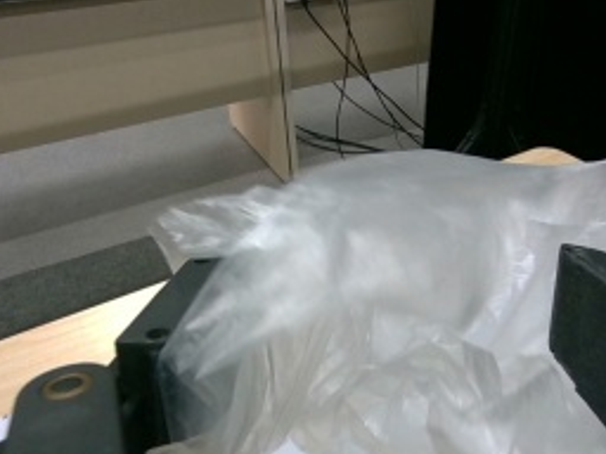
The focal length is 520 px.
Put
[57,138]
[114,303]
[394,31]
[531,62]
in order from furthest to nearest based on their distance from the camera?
[394,31] → [57,138] → [531,62] → [114,303]

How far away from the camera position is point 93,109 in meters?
1.466

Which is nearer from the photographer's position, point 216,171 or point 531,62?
point 531,62

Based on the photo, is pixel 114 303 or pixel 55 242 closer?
pixel 114 303

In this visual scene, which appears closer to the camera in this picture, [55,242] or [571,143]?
[571,143]

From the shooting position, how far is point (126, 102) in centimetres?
149.4

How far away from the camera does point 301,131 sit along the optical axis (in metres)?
2.017

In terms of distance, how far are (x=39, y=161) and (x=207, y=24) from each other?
1.042m

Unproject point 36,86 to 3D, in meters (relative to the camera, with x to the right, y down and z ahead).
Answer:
(-0.661, -0.352, 1.375)

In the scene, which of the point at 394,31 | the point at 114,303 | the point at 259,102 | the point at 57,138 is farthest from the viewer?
the point at 259,102

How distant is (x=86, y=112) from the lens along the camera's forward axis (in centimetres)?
146.3

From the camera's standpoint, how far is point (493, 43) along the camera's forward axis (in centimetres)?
132.8

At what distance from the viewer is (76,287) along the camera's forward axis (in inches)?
59.38

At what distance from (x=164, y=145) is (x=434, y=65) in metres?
1.217

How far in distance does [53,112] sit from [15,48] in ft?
0.566

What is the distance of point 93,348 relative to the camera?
1.307ft

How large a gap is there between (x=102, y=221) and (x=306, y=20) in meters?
0.920

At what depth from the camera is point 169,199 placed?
1845 mm

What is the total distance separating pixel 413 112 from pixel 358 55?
0.272 metres

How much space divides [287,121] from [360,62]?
0.307 metres

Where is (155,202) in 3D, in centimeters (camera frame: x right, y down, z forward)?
(-50.1, -8.4, 184.0)

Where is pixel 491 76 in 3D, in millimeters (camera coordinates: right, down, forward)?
(518, -413, 1372)

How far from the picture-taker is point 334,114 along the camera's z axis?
1902 mm
